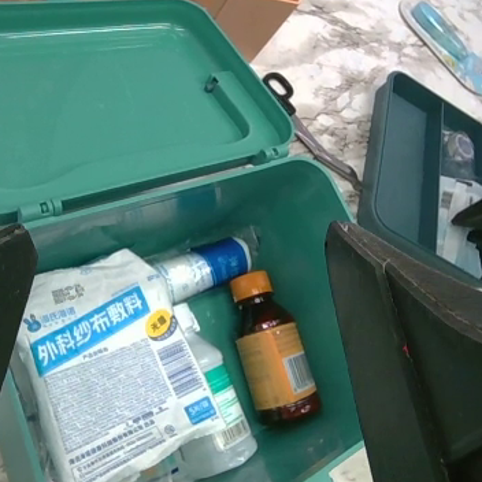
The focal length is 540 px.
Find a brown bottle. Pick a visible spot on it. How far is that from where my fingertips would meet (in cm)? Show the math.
Where the fingertips would meet: pixel (178, 234), depth ≈ 14.9 cm
Brown bottle: pixel (269, 338), depth ≈ 35.7 cm
Ahead = object depth − fingertip depth = 35.7 − 14.9 = 20.8 cm
Right of the fingertips ≈ 5.0 cm
Down from the fingertips ≈ 9.6 cm
Total distance = √(ahead² + right² + down²) = √(20.8² + 5.0² + 9.6²) = 23.4 cm
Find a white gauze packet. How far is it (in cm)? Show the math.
Location: (122, 393)
Edge pixels: (34, 393), (188, 348)
Size in pixels = √((188 − 34)² + (393 − 348)²) = 160 px
Actual size ≈ 8.4 cm
Distance from the camera = focal length × actual size / size in pixels = 540 × 8.4 / 160 = 28.4 cm
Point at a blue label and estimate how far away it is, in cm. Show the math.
Location: (73, 338)
Edge pixels: (35, 361), (144, 298)
Size in pixels = √((144 − 35)² + (361 − 298)²) = 126 px
Actual size ≈ 6.8 cm
Distance from the camera = focal length × actual size / size in pixels = 540 × 6.8 / 126 = 29.1 cm
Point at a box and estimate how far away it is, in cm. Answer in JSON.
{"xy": [104, 125], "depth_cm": 33.1}
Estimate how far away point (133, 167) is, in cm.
29.5
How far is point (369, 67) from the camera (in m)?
0.62
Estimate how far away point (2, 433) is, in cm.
26.1
